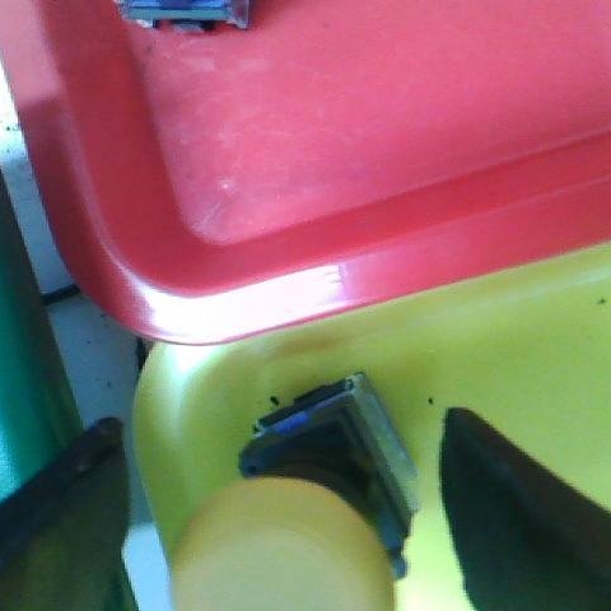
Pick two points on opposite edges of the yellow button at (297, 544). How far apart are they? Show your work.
Physical span ≈ 3.4 cm
Opposite edges: (177, 544), (379, 544)
Span in pixels = 379 − 177 = 202 px
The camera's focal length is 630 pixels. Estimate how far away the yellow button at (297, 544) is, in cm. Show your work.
Depth = focal length × physical span / span in pixels = 630 × 3.4 / 202 = 10.6 cm
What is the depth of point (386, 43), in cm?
16.9
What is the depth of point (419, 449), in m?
0.174
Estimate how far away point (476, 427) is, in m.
0.104
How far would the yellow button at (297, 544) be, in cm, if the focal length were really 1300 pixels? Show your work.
Depth = focal length × physical span / span in pixels = 1300 × 3.4 / 202 = 21.9 cm
